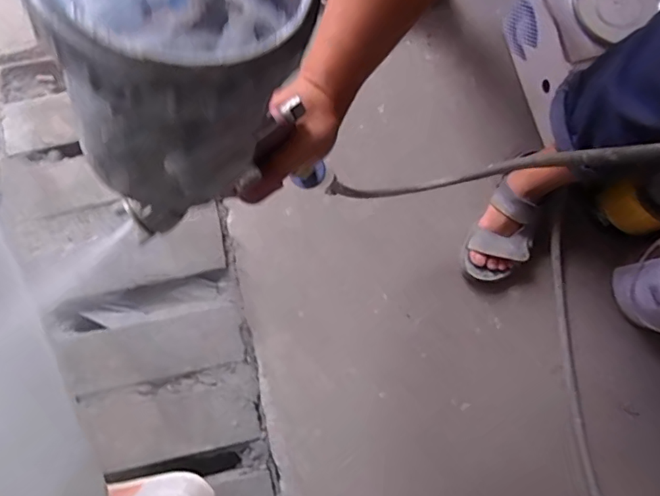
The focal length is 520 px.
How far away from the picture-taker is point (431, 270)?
91.6cm

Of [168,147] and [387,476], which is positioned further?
[387,476]

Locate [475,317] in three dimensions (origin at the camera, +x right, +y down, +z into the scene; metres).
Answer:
(0.251, 0.120, 0.905)

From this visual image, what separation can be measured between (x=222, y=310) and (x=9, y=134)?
1.649 feet

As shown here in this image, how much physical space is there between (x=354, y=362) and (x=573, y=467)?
0.40 m

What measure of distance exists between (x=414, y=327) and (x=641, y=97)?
479mm

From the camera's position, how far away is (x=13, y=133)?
917 mm

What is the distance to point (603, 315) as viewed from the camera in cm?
90.5

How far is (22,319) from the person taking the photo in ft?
1.75

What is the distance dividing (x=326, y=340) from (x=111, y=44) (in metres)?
0.77

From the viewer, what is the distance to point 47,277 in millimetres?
879

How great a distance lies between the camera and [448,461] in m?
0.86

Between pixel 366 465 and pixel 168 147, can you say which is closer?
pixel 168 147

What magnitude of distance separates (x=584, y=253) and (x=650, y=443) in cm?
32.7

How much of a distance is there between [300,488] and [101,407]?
1.168 feet

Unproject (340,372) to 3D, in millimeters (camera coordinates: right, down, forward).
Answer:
(17, 208, 874)

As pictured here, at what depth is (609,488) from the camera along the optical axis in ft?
2.86

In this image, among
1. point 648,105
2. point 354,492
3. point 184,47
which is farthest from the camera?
point 354,492

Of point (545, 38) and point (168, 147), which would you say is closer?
point (168, 147)

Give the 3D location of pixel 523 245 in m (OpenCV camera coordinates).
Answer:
(0.321, -0.005, 0.868)

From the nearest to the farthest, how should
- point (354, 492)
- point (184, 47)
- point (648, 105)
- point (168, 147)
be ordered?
point (184, 47)
point (168, 147)
point (648, 105)
point (354, 492)

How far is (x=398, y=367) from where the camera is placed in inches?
34.51

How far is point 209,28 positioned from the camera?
0.16 m
